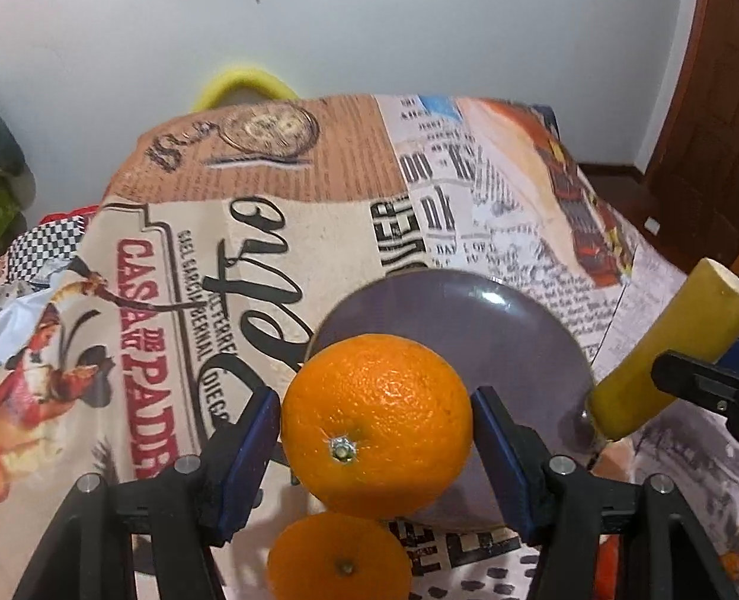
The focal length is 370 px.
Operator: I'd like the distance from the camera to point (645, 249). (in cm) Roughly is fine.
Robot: 35
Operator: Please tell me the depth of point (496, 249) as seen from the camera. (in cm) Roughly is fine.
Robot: 33
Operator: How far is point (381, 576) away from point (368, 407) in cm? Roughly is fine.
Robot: 9
